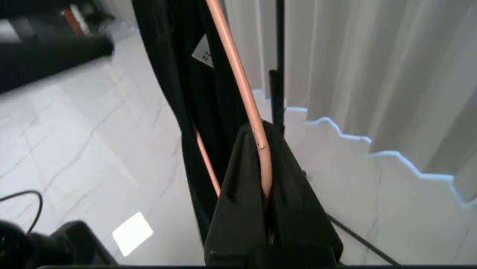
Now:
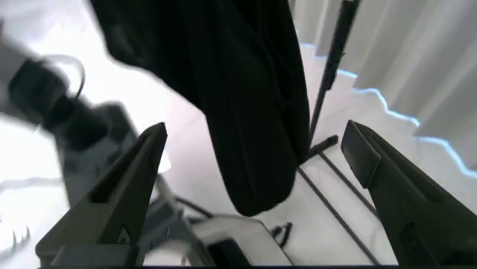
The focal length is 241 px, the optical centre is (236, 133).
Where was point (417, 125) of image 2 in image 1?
[370, 141]
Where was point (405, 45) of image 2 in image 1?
[337, 79]
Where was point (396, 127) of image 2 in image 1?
[353, 148]
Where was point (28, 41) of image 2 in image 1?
out of view
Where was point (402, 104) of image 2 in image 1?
[351, 127]
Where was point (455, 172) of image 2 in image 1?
[413, 177]
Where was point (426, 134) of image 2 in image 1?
[379, 148]
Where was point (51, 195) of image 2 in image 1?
out of view
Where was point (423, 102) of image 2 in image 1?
[367, 122]
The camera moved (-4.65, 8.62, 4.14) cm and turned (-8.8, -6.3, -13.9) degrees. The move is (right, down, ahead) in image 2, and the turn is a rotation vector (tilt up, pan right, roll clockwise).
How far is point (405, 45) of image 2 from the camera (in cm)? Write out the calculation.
Same point in image 1: (337, 79)
Lens distortion: small
Corrected for the turn = (337, 79) rotated by (8.8, 6.3, 13.9) degrees = (391, 67)
Parallax in y = 67 - 45 = 22 px
Pixels from centre = 67 - 133 = -66 px
Depth = (focal length * move down - pixels from centre * move ahead) / parallax = (241 * 8.62 - (-66) * 4.14) / 22 = (2077.42 - (-273.24)) / 22 = 2350.66 / 22 = 106.8 cm
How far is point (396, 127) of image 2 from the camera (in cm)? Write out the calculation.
Same point in image 1: (353, 148)
Lens distortion: small
Corrected for the turn = (353, 148) rotated by (8.8, 6.3, 13.9) degrees = (383, 144)
Parallax in y = 144 - 127 = 17 px
Pixels from centre = 144 - 133 = 11 px
Depth = (focal length * move down - pixels from centre * move ahead) / parallax = (241 * 8.62 - 11 * 4.14) / 17 = (2077.42 - 45.54) / 17 = 2031.88 / 17 = 119.5 cm
